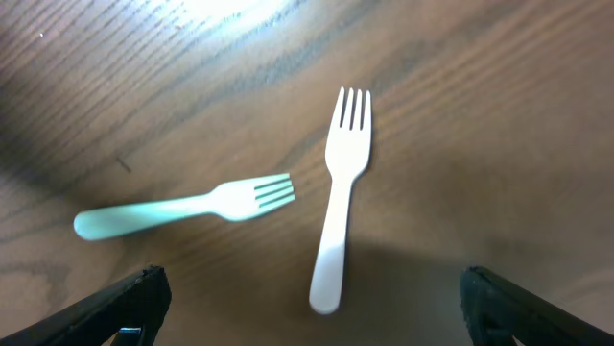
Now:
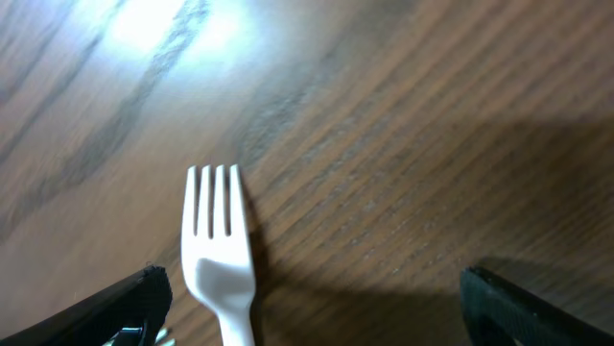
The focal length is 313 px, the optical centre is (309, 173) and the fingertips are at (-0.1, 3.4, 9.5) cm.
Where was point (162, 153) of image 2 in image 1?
[325, 76]
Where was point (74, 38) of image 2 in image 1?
out of view
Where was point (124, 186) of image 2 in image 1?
[294, 92]
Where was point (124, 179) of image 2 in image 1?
[294, 88]
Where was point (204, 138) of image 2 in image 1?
[354, 74]
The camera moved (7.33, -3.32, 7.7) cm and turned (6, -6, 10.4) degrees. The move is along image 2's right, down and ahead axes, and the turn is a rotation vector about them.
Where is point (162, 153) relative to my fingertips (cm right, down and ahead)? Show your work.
In image 1: (325, 76)
Lens distortion: small
With the camera's turn undone = (325, 76) rotated by (-6, 6, -10.4) degrees = (343, 106)
Shift in x = 343 − 162 = 181 px
Pixels from centre = 343 − 309 = 34 px
Depth = (focal length × move right − pixels from centre × move ahead) / shift = (313 × 7.33 − 34 × 7.7) / 181 = (2294.29 − 261.8) / 181 = 2032.49 / 181 = 11.2 cm
Right of the camera = (x − centre x) × depth / focal length = (162 − 309) × 11.2 / 313 = -5.3 cm
Down from the camera = (y − centre y) × depth / focal length = (153 − 173) × 11.2 / 313 = -0.7 cm
Offset = (right, down, depth) − fingertips = (-5.3, -0.7, 11.2) − (-0.1, 3.4, 9.5) = (-5.2, -4.1, 1.7) cm
Would the fingertips close on that exact spot? no
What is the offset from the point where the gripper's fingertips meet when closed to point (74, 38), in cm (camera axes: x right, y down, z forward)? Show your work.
In image 1: out of view, so can't triangulate
Estimated depth ≈ 10.6 cm
Right of the camera = (x − centre x) × depth / focal length = (74 − 309) × 10.6 / 313 = -8.0 cm
Down from the camera = (y − centre y) × depth / focal length = (38 − 173) × 10.6 / 313 = -4.6 cm
Offset = (right, down, depth) − fingertips = (-8.0, -4.6, 10.6) − (-0.1, 3.4, 9.5) = (-7.9, -8.0, 1.1) cm
Would the fingertips close on that exact spot? no
